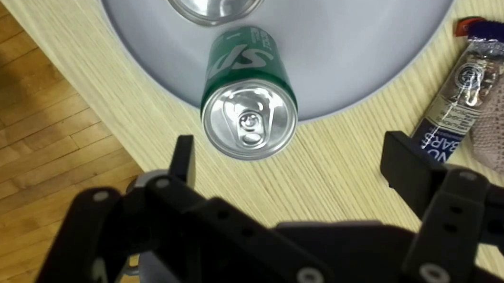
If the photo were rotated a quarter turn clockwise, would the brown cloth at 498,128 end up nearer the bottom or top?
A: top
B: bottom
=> B
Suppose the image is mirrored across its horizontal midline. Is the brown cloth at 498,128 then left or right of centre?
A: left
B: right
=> B
